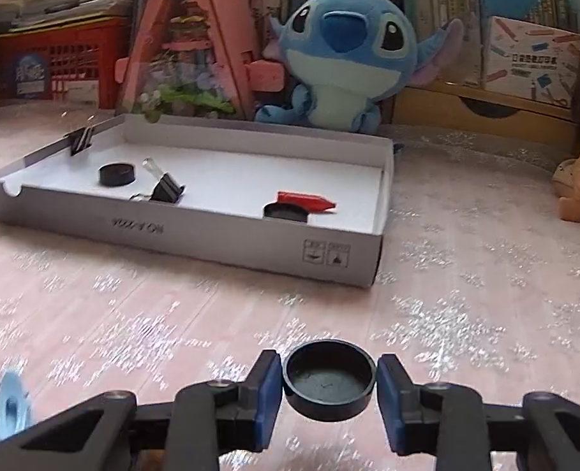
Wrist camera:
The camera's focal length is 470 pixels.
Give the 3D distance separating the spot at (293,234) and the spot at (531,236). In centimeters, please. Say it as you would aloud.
twenty-one centimetres

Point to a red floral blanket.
not found

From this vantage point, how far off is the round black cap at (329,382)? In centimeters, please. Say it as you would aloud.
fifteen centimetres

